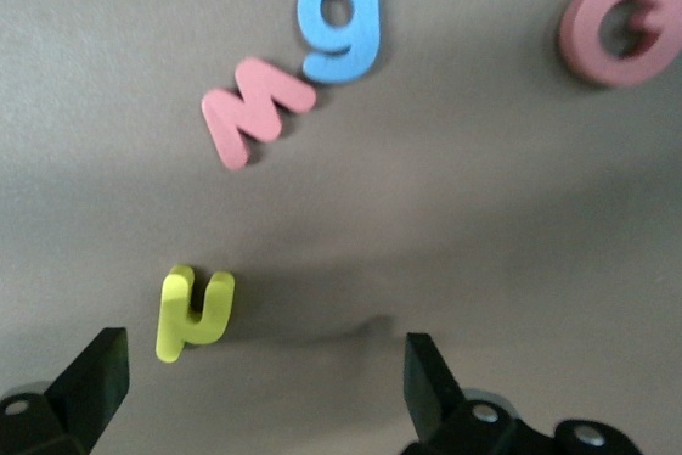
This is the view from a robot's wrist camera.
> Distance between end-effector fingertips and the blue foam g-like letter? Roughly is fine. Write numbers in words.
Eleven centimetres
